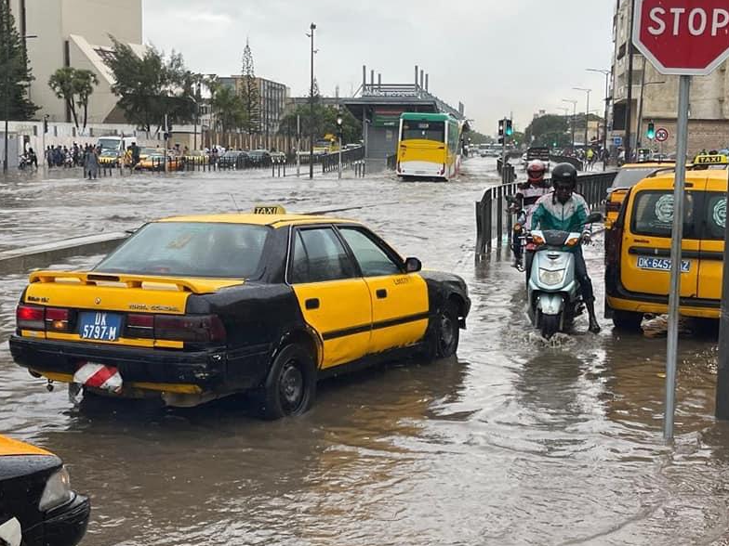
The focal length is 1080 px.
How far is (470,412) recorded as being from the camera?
7.91m

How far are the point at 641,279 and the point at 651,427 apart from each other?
3.62 metres

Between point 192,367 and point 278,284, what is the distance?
1.03 metres

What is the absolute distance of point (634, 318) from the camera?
11386mm

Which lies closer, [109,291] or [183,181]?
[109,291]

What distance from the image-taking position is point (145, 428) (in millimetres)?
7277

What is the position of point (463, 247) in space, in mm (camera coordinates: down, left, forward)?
(-486, -1880, 20520)

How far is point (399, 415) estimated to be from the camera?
25.5 ft

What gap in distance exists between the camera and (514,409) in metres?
8.03

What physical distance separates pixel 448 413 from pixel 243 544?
2920 mm

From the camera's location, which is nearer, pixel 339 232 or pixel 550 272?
pixel 339 232

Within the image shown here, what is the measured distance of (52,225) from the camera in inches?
1009

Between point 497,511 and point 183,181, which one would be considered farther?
point 183,181

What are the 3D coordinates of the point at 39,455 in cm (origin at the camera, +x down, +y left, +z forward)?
(68, 121, 400)

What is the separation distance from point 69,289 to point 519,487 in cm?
317

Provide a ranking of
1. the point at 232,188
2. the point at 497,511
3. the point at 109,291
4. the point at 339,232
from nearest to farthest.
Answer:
the point at 497,511, the point at 109,291, the point at 339,232, the point at 232,188

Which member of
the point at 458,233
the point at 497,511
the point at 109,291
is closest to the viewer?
the point at 497,511

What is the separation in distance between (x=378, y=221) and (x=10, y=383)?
18269 mm

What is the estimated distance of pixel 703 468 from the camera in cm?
651

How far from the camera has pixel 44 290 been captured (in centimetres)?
717

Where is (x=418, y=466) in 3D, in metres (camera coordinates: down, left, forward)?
(1.17, -0.33, 6.52)

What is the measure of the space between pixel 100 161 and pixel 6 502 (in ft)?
223

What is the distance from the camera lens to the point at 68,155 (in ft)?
253
